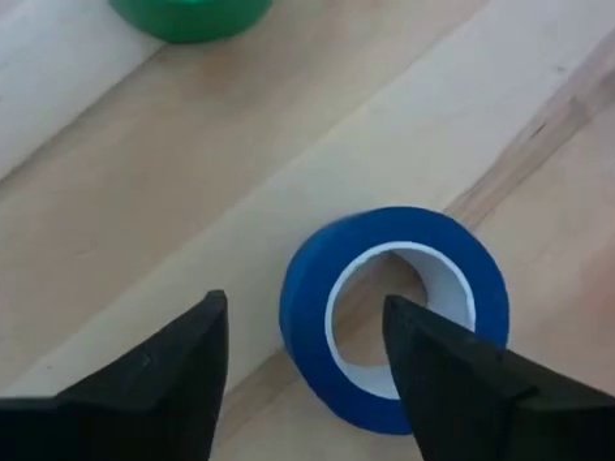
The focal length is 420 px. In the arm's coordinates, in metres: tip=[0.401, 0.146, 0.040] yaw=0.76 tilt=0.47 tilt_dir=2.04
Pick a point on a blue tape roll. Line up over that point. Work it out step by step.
Blue tape roll: at (412, 232)
Where the gripper would land: (303, 310)
Error right in the image ≈ 0.031 m
Error up in the image ≈ 0.021 m
Image right, in the arm's axes = (cos(yaw), sin(yaw)) = (cos(0.76), sin(0.76)) = (0.725, 0.689)
Image up, in the arm's axes = (-sin(yaw), cos(yaw)) = (-0.689, 0.725)
Move = error right × image right + error up × image up = 0.031 × (0.725, 0.689) + 0.021 × (-0.689, 0.725) = (0.008, 0.037) m
Goal = tip + move = (0.401, 0.146) + (0.008, 0.037) = (0.409, 0.183) m
Distance to move = √(0.008² + 0.037²) = 0.038 m
Lined up to begin with (within 0.02 m)? 0.038 ≥ 0.02, so no
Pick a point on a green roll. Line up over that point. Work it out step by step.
Green roll: at (171, 24)
Where the gripper would land: (303, 310)
Error right in the image ≈ -0.038 m
Error up in the image ≈ 0.093 m
Image right, in the arm's axes = (cos(yaw), sin(yaw)) = (cos(0.76), sin(0.76)) = (0.725, 0.689)
Image up, in the arm's axes = (-sin(yaw), cos(yaw)) = (-0.689, 0.725)
Move = error right × image right + error up × image up = -0.038 × (0.725, 0.689) + 0.093 × (-0.689, 0.725) = (-0.092, 0.041) m
Goal = tip + move = (0.401, 0.146) + (-0.092, 0.041) = (0.309, 0.187) m
Distance to move = √((-0.092)² + 0.041²) = 0.101 m
Lined up to begin with (within 0.02 m)? 0.101 ≥ 0.02, so no
